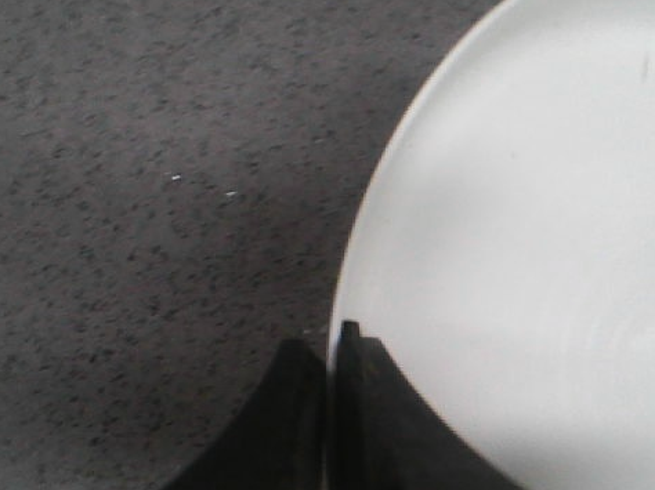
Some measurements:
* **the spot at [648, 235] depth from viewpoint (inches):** 7
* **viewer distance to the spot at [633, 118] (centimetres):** 17
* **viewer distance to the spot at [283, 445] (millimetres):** 83
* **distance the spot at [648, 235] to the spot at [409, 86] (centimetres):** 15
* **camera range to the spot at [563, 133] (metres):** 0.17
